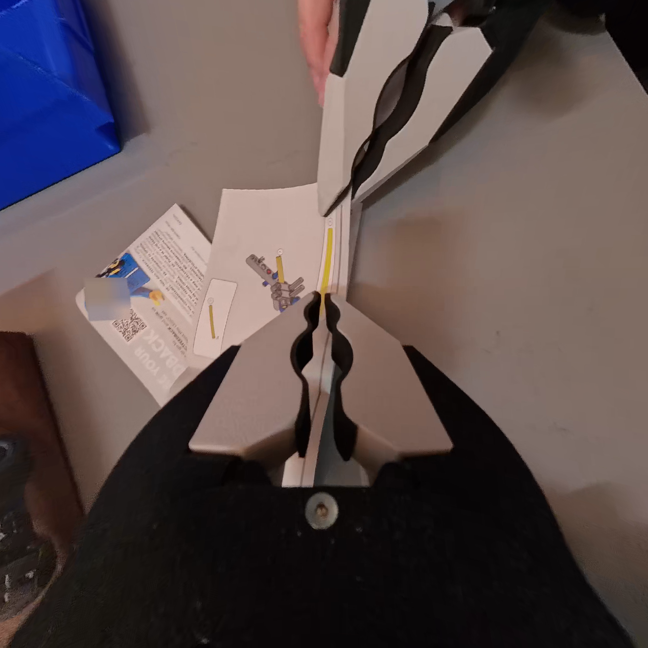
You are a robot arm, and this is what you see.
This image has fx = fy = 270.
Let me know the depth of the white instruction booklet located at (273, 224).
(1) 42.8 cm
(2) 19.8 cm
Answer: (2) 19.8 cm
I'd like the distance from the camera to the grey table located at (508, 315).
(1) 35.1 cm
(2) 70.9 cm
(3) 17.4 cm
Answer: (3) 17.4 cm
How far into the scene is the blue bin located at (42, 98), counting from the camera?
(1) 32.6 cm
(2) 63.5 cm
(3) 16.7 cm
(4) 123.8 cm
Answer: (3) 16.7 cm
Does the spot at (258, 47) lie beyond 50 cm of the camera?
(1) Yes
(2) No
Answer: (2) No
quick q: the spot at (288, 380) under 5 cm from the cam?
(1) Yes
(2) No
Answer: (2) No
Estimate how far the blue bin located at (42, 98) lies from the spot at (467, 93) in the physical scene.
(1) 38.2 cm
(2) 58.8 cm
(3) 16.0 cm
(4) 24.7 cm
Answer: (4) 24.7 cm
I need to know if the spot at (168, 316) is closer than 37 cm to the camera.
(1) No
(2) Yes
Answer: (2) Yes
